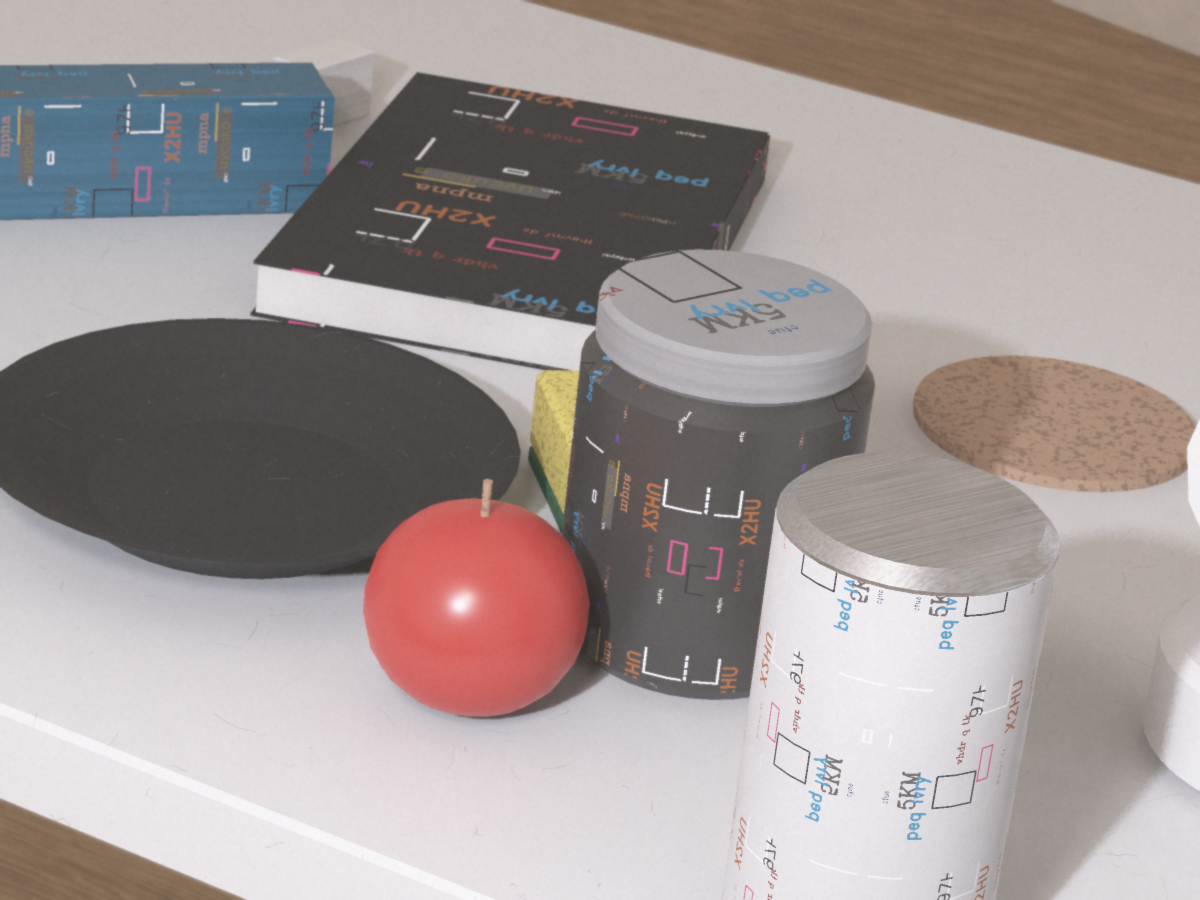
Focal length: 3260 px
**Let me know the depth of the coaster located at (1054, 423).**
Seen from the camera, the coaster located at (1054, 423) lies at a depth of 1.085 meters.

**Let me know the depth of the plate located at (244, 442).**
Seen from the camera, the plate located at (244, 442) lies at a depth of 1.012 meters.

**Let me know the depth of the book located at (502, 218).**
Seen from the camera, the book located at (502, 218) lies at a depth of 1.155 meters.

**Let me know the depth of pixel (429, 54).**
Seen from the camera, pixel (429, 54) lies at a depth of 1.363 meters.

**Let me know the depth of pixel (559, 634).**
Seen from the camera, pixel (559, 634) lies at a depth of 0.864 meters.

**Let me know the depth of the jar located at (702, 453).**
Seen from the camera, the jar located at (702, 453) lies at a depth of 0.867 meters.

